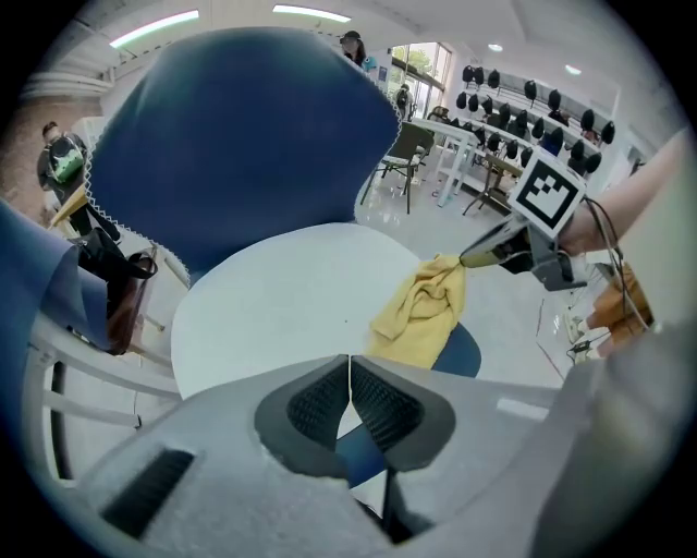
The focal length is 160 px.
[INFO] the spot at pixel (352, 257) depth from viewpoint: 277 mm.
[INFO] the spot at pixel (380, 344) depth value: 190 mm.
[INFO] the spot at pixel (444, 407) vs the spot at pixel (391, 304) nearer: The spot at pixel (444, 407).
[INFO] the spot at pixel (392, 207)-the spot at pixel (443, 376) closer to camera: The spot at pixel (443, 376).
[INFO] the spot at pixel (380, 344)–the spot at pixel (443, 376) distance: 126 mm.
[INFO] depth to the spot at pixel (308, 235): 302 mm.
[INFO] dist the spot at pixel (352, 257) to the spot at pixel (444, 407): 245 mm.
